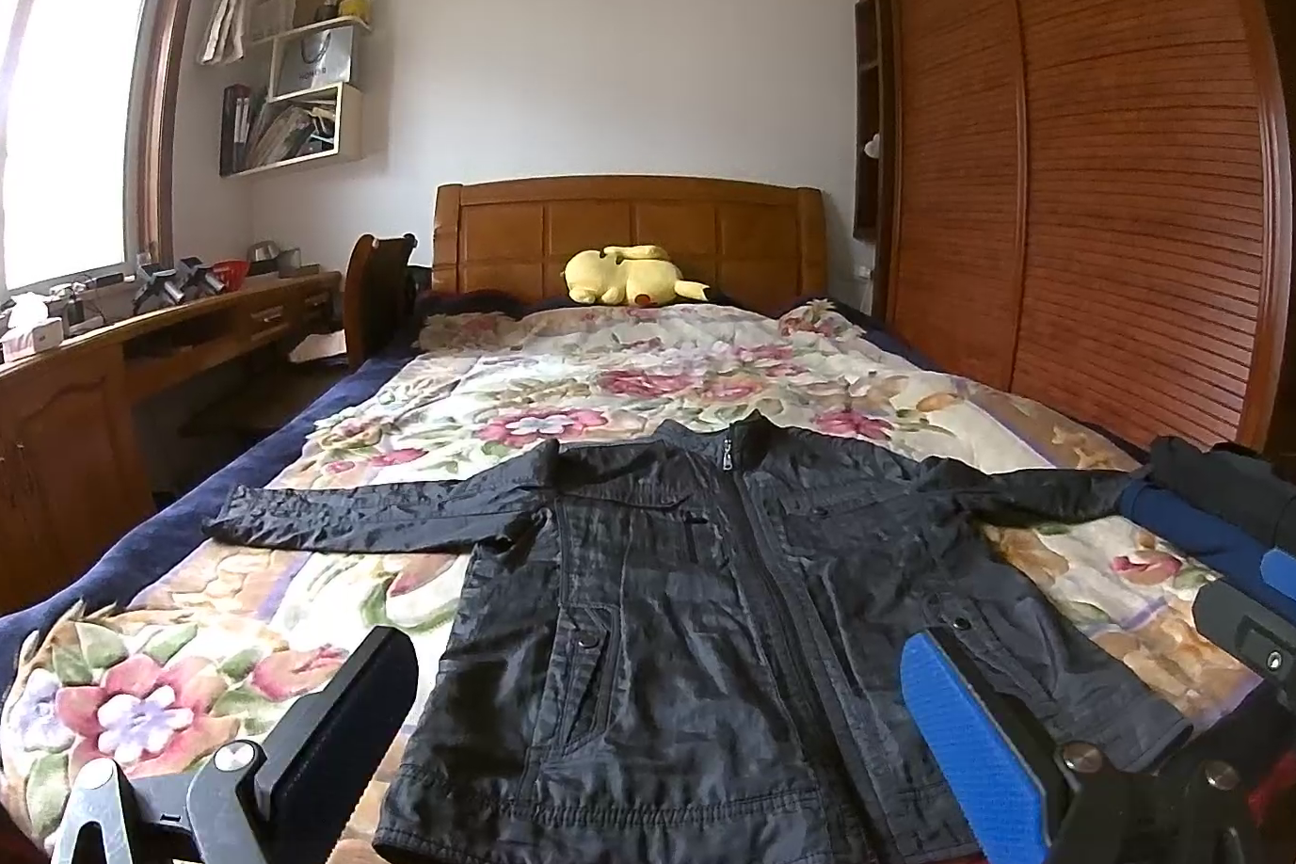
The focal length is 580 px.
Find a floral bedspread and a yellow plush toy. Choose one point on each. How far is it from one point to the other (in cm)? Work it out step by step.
Floral bedspread: pixel (214, 648), depth ≈ 35.2 cm
Yellow plush toy: pixel (616, 275), depth ≈ 172.0 cm
Offset across the image ≈ 79.2 cm
Depth offset = 172.0 − 35.2 = 136.8 cm
Distance = √(offset across the image² + depth offset²) = √(79.2² + 136.8²) = 158.1 cm
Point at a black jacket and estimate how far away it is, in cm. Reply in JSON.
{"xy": [664, 700], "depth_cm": 31.9}
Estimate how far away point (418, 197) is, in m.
1.802
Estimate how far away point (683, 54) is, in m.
1.711
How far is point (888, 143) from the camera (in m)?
1.519
